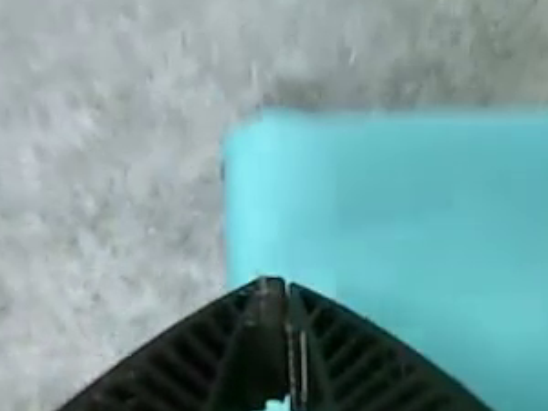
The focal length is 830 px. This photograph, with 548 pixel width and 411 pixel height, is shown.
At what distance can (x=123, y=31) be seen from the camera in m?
0.150

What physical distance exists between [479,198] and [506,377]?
0.035 meters

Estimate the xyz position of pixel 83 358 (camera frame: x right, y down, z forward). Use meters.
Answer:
(-0.036, 0.029, 0.165)

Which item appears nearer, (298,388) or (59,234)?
(298,388)

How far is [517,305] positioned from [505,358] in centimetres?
1.0

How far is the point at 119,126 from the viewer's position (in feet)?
0.507

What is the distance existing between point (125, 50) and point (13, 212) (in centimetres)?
3.7

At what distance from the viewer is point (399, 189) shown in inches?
5.93

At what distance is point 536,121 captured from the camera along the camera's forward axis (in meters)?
0.148

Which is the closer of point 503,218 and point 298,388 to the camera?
point 298,388

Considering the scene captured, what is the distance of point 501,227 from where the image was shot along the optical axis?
152mm

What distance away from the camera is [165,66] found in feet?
0.498

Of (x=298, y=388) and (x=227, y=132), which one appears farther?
(x=227, y=132)

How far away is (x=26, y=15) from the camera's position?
150 millimetres

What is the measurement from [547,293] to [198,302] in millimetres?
66

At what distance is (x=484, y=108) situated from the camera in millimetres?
152

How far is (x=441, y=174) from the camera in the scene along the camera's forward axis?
0.493 feet

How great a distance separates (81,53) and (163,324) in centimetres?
5.3

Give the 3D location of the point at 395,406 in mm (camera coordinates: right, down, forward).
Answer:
(14, 24, 100)

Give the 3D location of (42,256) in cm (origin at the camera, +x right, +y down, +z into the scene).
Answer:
(-4.3, 0.9, 16.0)

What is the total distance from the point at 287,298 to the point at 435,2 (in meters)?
0.061
